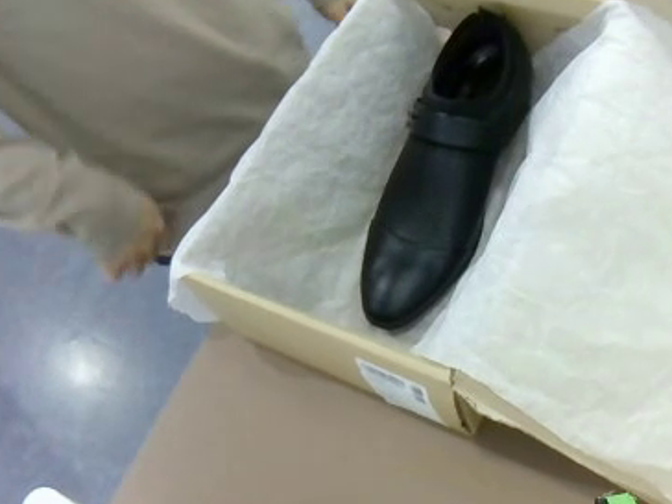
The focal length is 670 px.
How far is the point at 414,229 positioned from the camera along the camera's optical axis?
502 mm

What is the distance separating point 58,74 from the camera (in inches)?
22.79

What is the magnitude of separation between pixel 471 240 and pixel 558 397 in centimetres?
16.7

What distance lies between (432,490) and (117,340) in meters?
1.49

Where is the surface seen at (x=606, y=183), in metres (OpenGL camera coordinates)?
(0.175, 0.047, -0.411)

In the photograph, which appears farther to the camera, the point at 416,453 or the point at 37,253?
the point at 37,253

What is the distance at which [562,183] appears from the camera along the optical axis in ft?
1.32

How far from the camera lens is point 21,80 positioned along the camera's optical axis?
57.3cm

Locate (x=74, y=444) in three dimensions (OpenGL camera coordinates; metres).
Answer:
(-0.708, -0.501, -1.657)

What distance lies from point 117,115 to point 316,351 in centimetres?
34.4

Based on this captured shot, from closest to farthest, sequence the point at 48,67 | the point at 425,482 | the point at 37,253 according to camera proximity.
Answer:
1. the point at 425,482
2. the point at 48,67
3. the point at 37,253

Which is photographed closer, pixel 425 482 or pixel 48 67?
pixel 425 482

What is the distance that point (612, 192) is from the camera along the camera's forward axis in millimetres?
410

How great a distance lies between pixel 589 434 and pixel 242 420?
0.27 metres

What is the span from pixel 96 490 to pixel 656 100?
1587 millimetres

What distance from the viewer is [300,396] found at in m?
0.51

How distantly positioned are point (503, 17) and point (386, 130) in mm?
138

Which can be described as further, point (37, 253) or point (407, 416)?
point (37, 253)

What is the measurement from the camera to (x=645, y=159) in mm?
425

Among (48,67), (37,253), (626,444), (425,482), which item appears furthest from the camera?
(37,253)

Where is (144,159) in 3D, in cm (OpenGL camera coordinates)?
(-20.2, 10.0, -68.9)

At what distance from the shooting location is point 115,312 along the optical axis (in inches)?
71.74

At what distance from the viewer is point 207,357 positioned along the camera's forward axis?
1.807 feet
